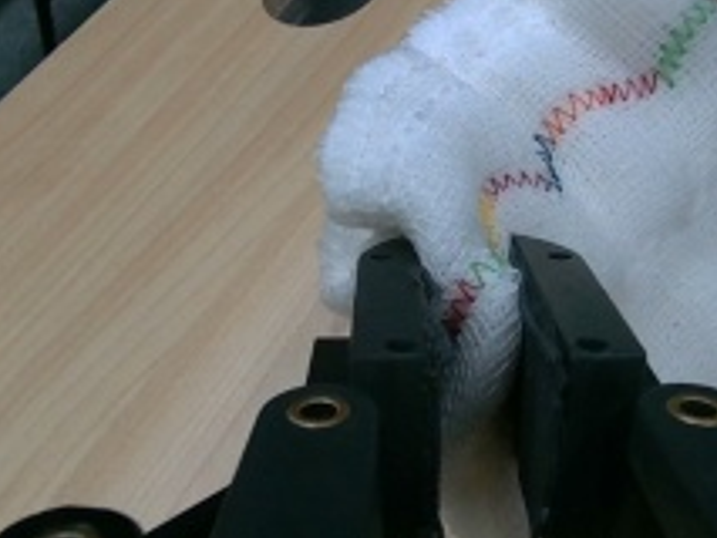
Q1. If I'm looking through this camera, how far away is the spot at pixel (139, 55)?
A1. Its depth is about 11.9 inches.

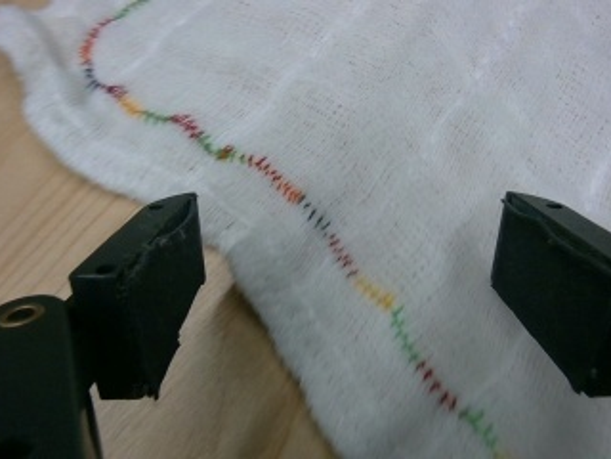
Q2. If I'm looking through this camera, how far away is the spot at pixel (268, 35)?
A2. Its depth is about 5.8 inches.

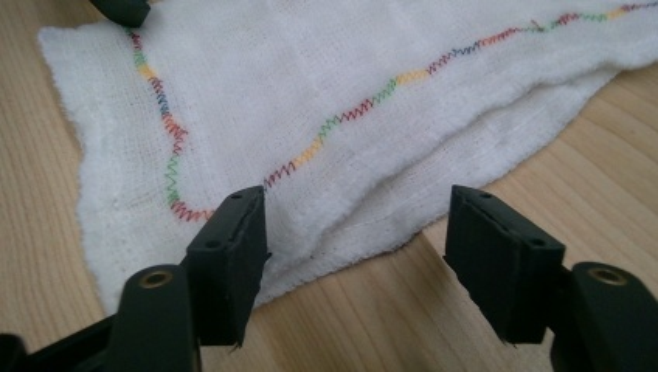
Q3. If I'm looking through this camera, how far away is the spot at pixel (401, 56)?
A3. Its depth is about 5.5 inches.

